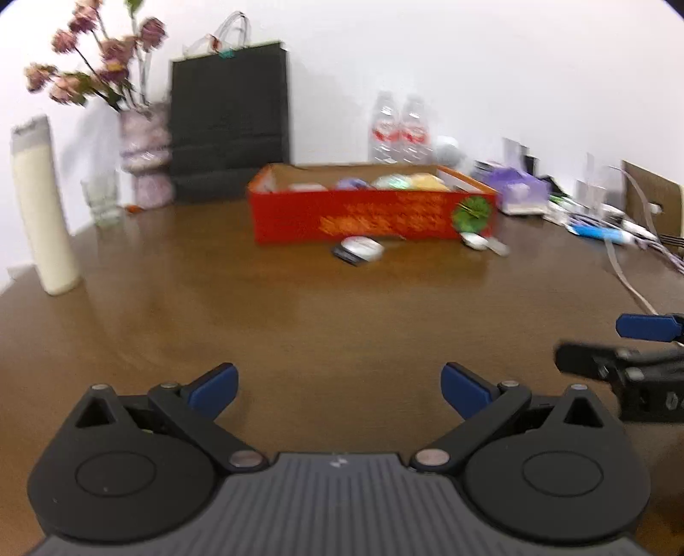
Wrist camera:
1. Can you tell how far the point at <465, 215> is from the camera? Report lengths in centimeters. Round it.
39
2. Find the distance between the point at <199, 351> and the camera. Report lengths in centimeters. Round it.
22
3. Find the distance between the point at <576, 319> and the camera. Report lengths in centimeters. Round it.
25
4. Depth-wise, the point at <384, 328> or the point at <257, 364>: which comes first?
point at <257, 364>
5. Depth to the point at <115, 95>, please. Report lengths in centimeters. Round it.
46
6. From the camera, how far is the point at <505, 406>? Report lengths in centimeters. Round it.
8
